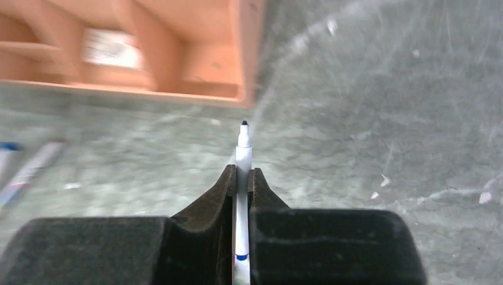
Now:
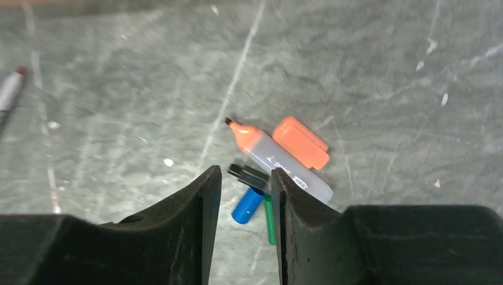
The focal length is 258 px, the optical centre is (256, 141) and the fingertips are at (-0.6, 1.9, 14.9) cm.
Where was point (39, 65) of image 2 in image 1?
[79, 137]
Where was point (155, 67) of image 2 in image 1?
[162, 156]
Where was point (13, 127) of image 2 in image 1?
[44, 181]
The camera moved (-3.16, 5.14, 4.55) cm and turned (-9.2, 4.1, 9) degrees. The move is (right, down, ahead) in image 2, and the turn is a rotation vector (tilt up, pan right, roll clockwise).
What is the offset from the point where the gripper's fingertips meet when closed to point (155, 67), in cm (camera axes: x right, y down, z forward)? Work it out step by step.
Same point in image 1: (162, 156)
Lens distortion: small
Without the rotation = (162, 156) rotated by (9.2, -4.1, -9) degrees = (141, 131)
Disparity in y = 131 - 67 = 64 px
Pixels from centre = 131 - 141 = -10 px
Depth = (focal length * move down - pixels from centre * move ahead) / disparity = (258 * 5.14 - (-10) * 4.55) / 64 = (1326.12 - (-45.5)) / 64 = 1371.62 / 64 = 21.4 cm
Right of the camera = (x - centre x) * depth / focal length = (155 - 256) * 21.4 / 258 = -8.4 cm
Down from the camera = (y - centre y) * depth / focal length = (67 - 141) * 21.4 / 258 = -6.1 cm
From the fingertips = (right, down, depth) - fingertips = (-8.4, -6.1, 21.4) - (-0.6, 1.9, 14.9) = (-7.8, -8.0, 6.5) cm
Between the fingers? no
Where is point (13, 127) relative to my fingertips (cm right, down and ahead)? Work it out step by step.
Same point in image 1: (44, 181)
Lens distortion: small
Without the rotation = (44, 181) rotated by (9.2, -4.1, -9) degrees = (23, 176)
Disparity in y = 176 - 127 = 49 px
Pixels from centre = 176 - 141 = 35 px
Depth = (focal length * move down - pixels from centre * move ahead) / disparity = (258 * 5.14 - 35 * 4.55) / 49 = (1326.12 - 159.25) / 49 = 1166.87 / 49 = 23.8 cm
Right of the camera ~ -22.7 cm
Down from the camera ~ -1.3 cm
From the fingertips = (right, down, depth) - fingertips = (-22.7, -1.3, 23.8) - (-0.6, 1.9, 14.9) = (-22.1, -3.2, 8.9) cm
Between the fingers? no
